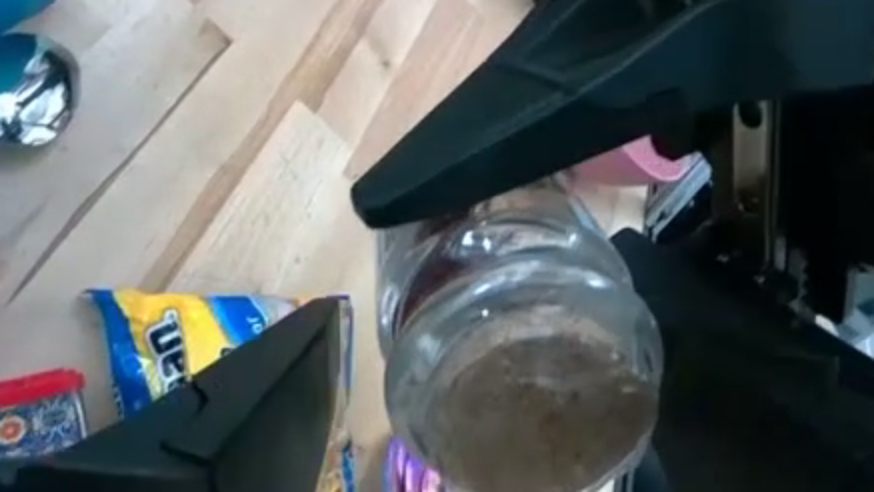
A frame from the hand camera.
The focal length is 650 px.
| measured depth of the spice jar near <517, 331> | 0.08 metres |
